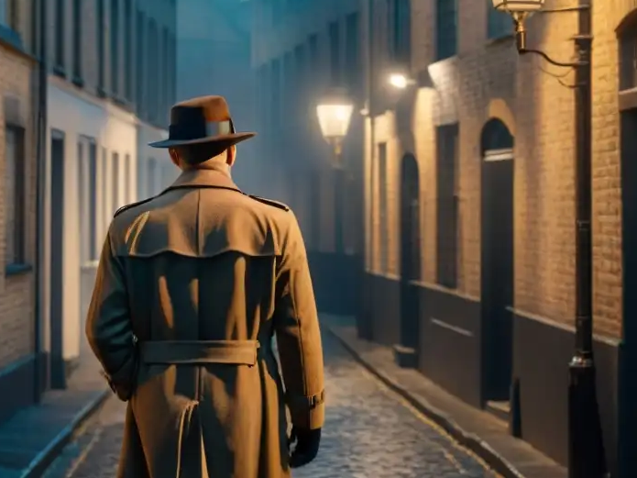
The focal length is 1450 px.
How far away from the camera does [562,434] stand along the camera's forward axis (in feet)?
37.8

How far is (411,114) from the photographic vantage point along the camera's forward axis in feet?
63.7

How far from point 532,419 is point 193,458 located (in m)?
7.63

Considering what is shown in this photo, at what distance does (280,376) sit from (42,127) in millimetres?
11164

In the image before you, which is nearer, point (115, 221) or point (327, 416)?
point (115, 221)

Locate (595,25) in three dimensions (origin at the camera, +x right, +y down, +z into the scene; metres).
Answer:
(2.05, -1.59, 10.77)

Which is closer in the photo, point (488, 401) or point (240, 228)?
point (240, 228)

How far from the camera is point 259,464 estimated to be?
545 cm

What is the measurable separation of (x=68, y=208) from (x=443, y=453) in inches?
309

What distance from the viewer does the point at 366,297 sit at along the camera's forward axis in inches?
922

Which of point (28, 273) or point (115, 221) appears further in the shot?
point (28, 273)

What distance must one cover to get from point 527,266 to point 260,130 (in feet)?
93.7

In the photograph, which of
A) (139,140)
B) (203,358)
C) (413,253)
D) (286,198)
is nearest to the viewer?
(203,358)

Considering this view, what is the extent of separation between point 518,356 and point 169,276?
832cm

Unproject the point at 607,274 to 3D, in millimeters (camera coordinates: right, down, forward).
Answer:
(2053, 254, 10356)

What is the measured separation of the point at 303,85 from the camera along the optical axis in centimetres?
3387

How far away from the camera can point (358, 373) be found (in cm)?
1935

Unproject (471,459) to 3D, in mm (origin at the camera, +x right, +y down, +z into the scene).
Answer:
(1300, 1868, 12372)

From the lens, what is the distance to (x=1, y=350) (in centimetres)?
1397

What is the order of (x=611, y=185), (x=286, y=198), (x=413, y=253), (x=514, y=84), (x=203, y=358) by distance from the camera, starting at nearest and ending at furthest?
(x=203, y=358) → (x=611, y=185) → (x=514, y=84) → (x=413, y=253) → (x=286, y=198)

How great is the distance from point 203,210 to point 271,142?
109 feet

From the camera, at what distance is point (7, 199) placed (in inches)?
594

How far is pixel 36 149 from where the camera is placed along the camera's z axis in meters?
15.9
